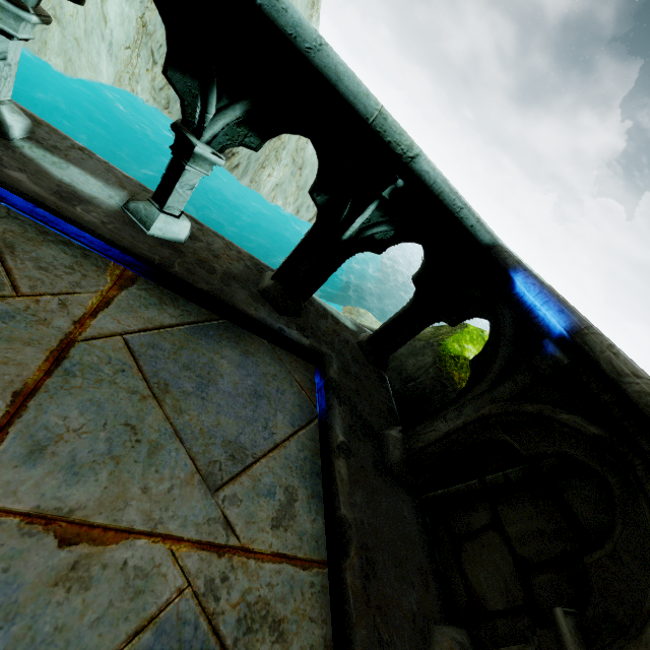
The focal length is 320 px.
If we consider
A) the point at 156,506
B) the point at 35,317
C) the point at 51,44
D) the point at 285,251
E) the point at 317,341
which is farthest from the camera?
the point at 285,251

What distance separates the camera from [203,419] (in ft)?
4.87

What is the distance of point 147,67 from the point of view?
669 inches

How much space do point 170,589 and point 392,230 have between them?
6.57ft

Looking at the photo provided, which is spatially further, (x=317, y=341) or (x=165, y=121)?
(x=165, y=121)

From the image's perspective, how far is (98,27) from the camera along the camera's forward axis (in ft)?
47.5

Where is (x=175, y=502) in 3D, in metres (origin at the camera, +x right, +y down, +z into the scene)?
(-0.55, 0.65, 1.20)

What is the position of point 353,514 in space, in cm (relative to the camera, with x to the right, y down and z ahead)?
(14, 91, 155)

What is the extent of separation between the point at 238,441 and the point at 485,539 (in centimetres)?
133

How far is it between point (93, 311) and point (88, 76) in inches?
787

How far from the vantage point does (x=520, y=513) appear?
1.57 metres

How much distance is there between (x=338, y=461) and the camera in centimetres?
173

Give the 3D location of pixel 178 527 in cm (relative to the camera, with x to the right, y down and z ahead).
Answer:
(-52, 72, 115)

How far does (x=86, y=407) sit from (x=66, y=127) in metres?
19.2

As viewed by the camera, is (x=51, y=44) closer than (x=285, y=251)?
Yes

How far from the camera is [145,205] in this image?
186cm

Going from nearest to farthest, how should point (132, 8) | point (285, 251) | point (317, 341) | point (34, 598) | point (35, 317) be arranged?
point (34, 598)
point (35, 317)
point (317, 341)
point (132, 8)
point (285, 251)

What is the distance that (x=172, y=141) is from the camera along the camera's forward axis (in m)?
18.5

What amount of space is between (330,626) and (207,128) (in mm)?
2295

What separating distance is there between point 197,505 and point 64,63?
65.3 ft

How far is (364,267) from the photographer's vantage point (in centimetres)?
3588

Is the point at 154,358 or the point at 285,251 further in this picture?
the point at 285,251

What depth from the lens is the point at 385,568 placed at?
1.48 metres
